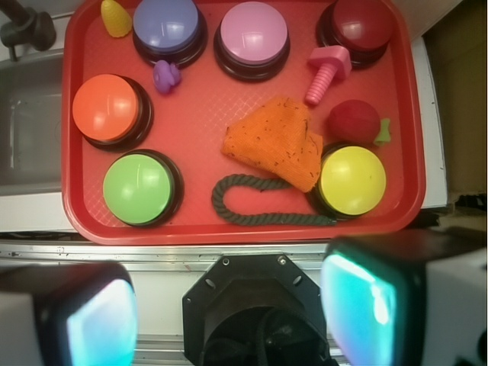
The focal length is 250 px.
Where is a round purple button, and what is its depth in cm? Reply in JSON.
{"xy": [167, 25], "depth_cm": 25.8}
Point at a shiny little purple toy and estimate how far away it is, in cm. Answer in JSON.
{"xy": [165, 75], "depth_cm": 27.3}
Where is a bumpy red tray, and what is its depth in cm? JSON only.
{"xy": [206, 222], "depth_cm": 28.9}
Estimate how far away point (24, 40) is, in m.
0.28
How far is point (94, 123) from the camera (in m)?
0.26
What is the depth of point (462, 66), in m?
0.27
